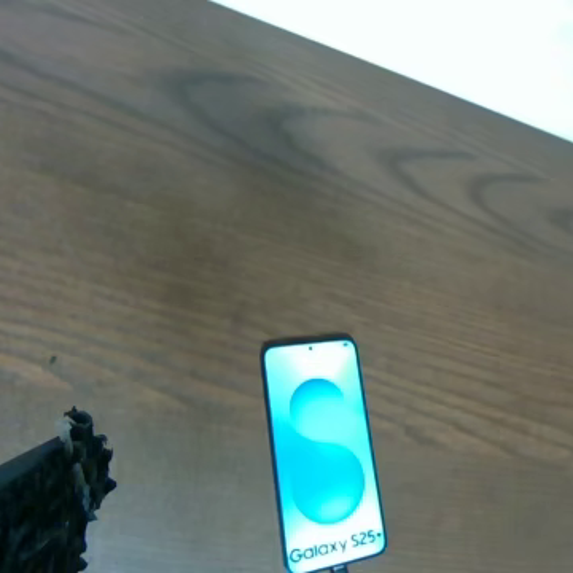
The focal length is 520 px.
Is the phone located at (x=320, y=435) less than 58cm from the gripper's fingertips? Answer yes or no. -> yes
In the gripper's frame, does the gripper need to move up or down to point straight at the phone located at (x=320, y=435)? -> down
